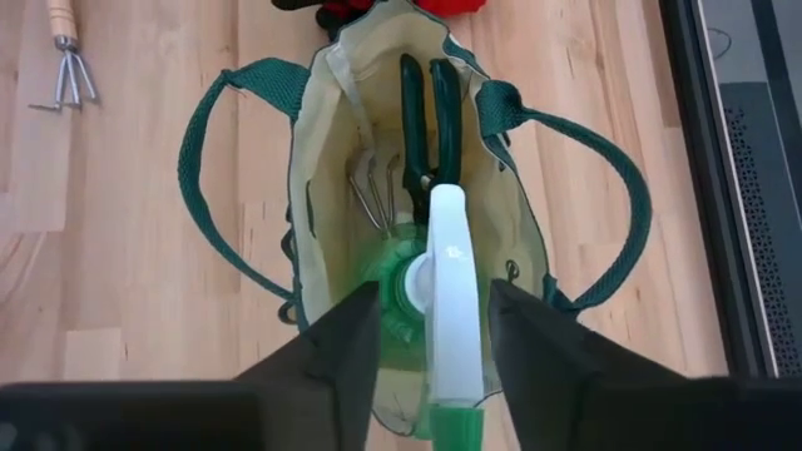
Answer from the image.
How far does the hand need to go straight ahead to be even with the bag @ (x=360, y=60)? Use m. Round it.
0.14
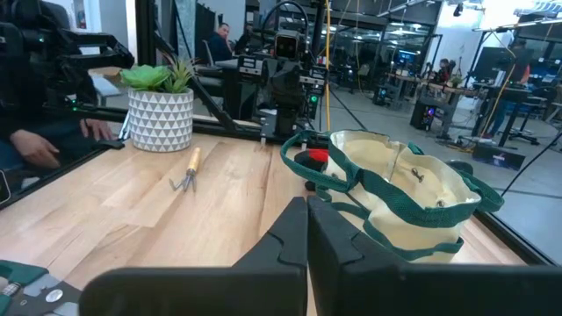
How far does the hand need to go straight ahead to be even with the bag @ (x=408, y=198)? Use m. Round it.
0.10
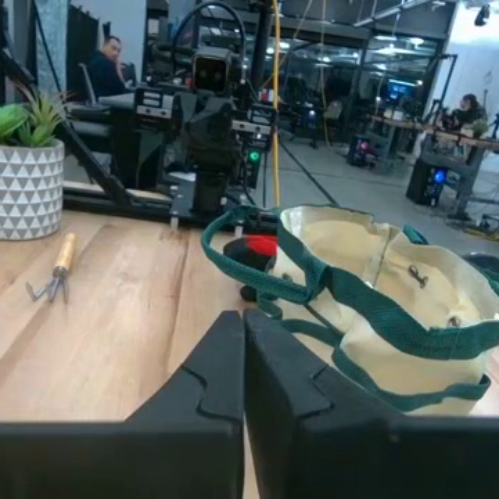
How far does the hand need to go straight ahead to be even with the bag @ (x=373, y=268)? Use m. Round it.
0.27
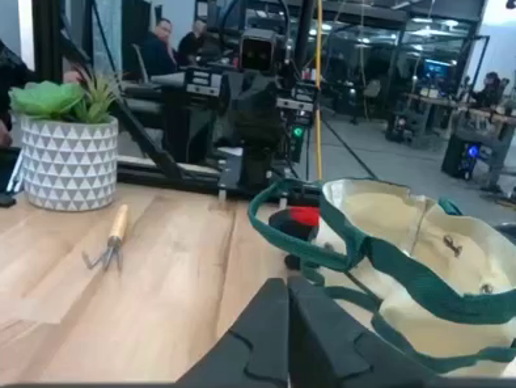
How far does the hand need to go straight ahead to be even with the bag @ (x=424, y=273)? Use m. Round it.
0.11
